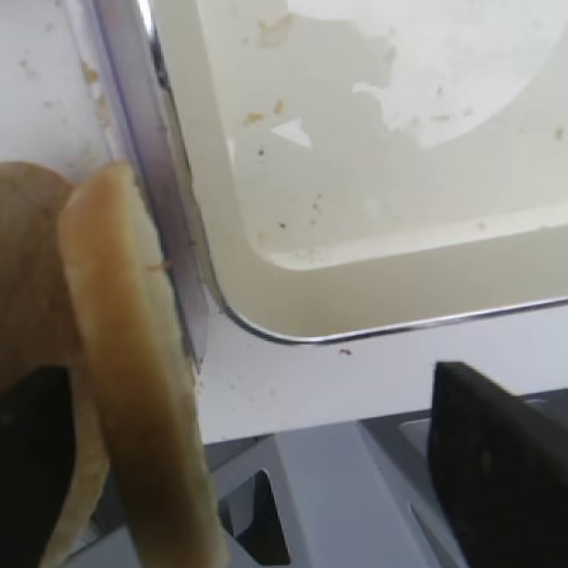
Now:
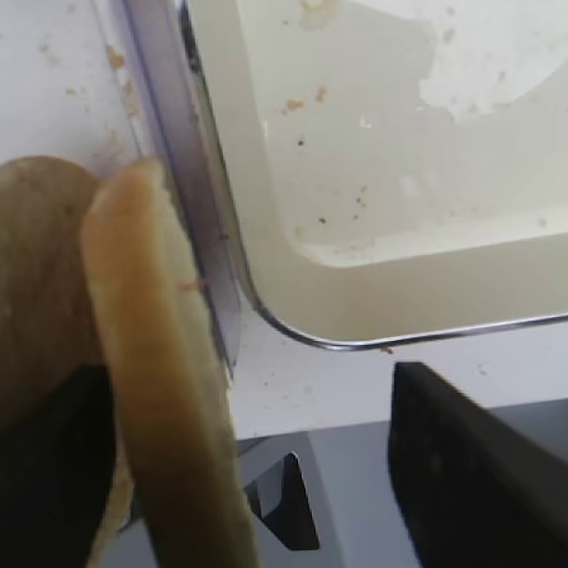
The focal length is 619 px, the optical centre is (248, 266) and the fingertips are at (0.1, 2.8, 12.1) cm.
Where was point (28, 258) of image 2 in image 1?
[8, 253]
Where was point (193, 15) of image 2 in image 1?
[160, 32]
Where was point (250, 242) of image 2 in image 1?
[215, 246]
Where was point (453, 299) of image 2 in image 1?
[404, 296]
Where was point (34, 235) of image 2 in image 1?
[14, 232]
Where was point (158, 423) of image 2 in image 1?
[127, 386]
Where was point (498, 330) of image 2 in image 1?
[450, 323]
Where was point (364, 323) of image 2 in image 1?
[322, 321]
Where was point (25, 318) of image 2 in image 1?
[5, 308]
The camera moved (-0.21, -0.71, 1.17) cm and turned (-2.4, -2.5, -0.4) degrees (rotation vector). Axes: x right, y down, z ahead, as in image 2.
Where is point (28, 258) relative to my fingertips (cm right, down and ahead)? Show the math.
In image 1: (8, 253)
Lens distortion: small
With the camera's turn undone = (8, 253) rotated by (2.4, 2.5, 0.4) degrees = (38, 226)
Disparity in y = 226 - 258 = -32 px
Pixels from centre = 226 - 266 = -40 px
Depth = (focal length × move down - pixels from centre × move ahead) / disparity = (619 × (-0.71) - (-40) × 1.17) / (-32) = (-439.49 - (-46.8)) / (-32) = -392.69 / (-32) = 12.3 cm
Right of the camera = (x - centre x) × depth / focal length = (28 - 248) × 12.3 / 619 = -4.4 cm
Down from the camera = (y - centre y) × depth / focal length = (258 - 266) × 12.3 / 619 = -0.2 cm
Offset = (right, down, depth) - fingertips = (-4.4, -0.2, 12.3) - (0.1, 2.8, 12.1) = (-4.5, -3.0, 0.2) cm
Is that point where the fingertips would close? no
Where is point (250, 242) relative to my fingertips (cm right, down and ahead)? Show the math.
In image 1: (215, 246)
Lens distortion: small
With the camera's turn undone = (215, 246) rotated by (2.4, 2.5, 0.4) degrees = (242, 220)
Disparity in y = 220 - 242 = -22 px
Pixels from centre = 220 - 266 = -46 px
Depth = (focal length × move down - pixels from centre × move ahead) / disparity = (619 × (-0.71) - (-46) × 1.17) / (-22) = (-439.49 - (-53.82)) / (-22) = -385.67 / (-22) = 17.5 cm
Right of the camera = (x - centre x) × depth / focal length = (250 - 248) × 17.5 / 619 = 0.1 cm
Down from the camera = (y - centre y) × depth / focal length = (242 - 266) × 17.5 / 619 = -0.7 cm
Offset = (right, down, depth) - fingertips = (0.1, -0.7, 17.5) - (0.1, 2.8, 12.1) = (0.0, -3.5, 5.4) cm
Is that point where the fingertips would close? no
